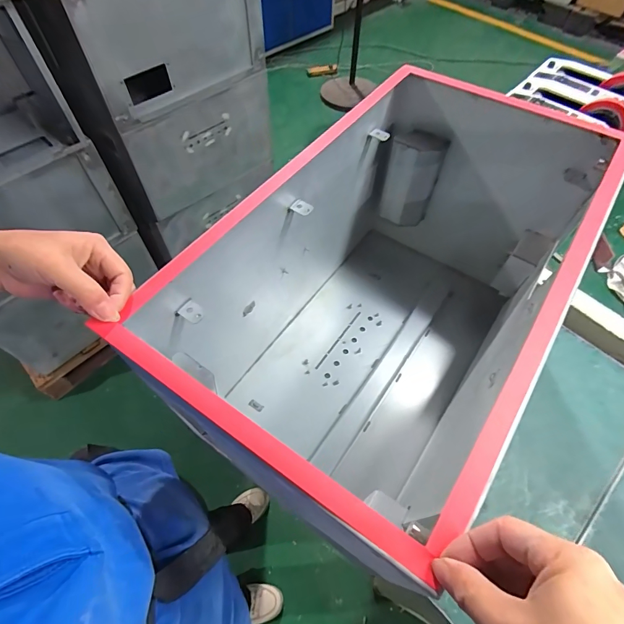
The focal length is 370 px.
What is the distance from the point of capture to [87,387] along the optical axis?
1.330 metres

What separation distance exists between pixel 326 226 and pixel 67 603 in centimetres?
52.9

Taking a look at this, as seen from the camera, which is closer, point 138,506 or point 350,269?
point 138,506

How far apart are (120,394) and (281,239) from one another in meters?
1.172

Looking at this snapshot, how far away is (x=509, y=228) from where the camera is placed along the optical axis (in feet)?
1.993

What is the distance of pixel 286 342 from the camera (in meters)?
0.640

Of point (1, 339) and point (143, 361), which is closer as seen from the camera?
point (143, 361)

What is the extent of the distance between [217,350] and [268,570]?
2.803 feet

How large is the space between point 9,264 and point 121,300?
77 millimetres

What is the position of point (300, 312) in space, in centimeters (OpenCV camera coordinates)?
(-2.2, 0.2, 66.8)

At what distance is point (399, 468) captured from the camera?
52.3 cm

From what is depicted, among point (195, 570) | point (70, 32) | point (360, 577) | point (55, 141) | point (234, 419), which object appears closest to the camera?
point (234, 419)

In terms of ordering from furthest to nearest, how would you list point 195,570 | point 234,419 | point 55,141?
point 55,141 → point 195,570 → point 234,419

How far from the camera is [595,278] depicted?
731 millimetres

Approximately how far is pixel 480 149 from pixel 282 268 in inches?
13.35

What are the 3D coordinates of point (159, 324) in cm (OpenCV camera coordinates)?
(-15.8, 1.3, 37.6)

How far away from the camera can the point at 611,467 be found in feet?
1.773

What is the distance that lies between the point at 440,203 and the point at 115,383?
1278mm

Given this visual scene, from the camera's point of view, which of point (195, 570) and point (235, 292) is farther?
point (235, 292)

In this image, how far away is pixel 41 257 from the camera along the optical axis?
0.261 m

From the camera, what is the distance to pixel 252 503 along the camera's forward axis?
1.096 metres

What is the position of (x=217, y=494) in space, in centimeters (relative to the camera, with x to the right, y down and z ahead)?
(-31.5, 60.7, 118.0)

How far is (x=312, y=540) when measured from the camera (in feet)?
3.545
